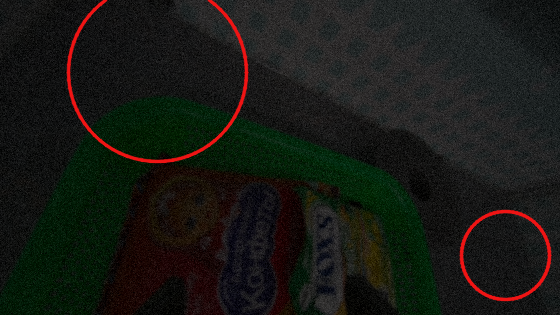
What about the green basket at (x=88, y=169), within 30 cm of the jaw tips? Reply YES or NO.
YES.
